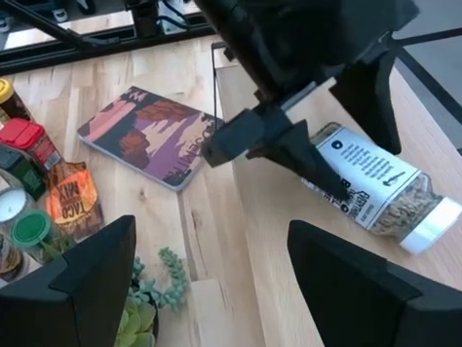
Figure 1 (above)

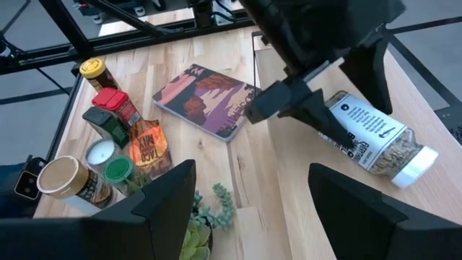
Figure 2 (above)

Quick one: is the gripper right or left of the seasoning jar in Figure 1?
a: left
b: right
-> a
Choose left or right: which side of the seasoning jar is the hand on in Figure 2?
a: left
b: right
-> a
